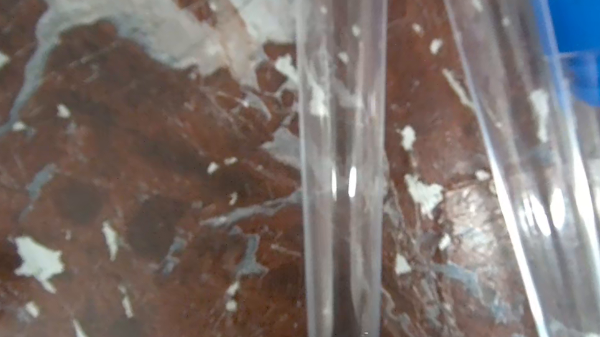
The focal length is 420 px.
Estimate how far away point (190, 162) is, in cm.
8.4
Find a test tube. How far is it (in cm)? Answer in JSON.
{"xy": [342, 167], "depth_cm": 8.1}
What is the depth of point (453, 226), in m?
0.09
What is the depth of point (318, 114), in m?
0.08
